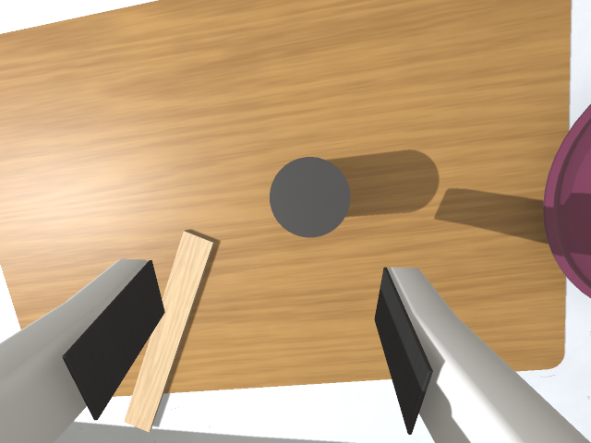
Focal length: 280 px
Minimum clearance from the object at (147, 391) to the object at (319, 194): 6.2 cm
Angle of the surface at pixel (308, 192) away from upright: 90 degrees
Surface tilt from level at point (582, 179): 0 degrees
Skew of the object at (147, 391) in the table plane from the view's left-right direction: 69 degrees
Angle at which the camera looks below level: 79 degrees
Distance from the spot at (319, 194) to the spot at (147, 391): 22.9 cm
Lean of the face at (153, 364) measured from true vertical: 90 degrees
